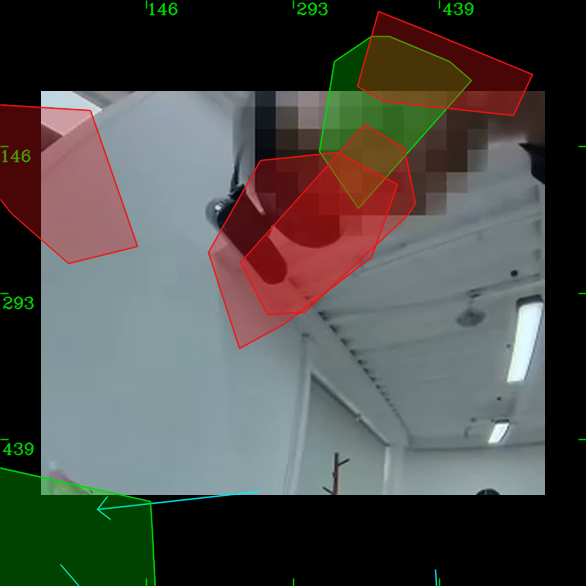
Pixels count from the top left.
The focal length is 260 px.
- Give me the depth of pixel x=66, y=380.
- Roughly 74 centimeters
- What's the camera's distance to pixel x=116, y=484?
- Roughly 73 centimeters
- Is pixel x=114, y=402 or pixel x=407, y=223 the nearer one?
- Pixel x=114, y=402
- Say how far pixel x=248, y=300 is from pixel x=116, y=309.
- Roughly 104 centimeters
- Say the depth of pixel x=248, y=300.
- Roughly 196 centimeters
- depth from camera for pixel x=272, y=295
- Roughly 225 centimeters
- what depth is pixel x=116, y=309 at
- Roughly 106 centimeters
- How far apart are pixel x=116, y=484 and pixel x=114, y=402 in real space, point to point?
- Roughly 38 centimeters
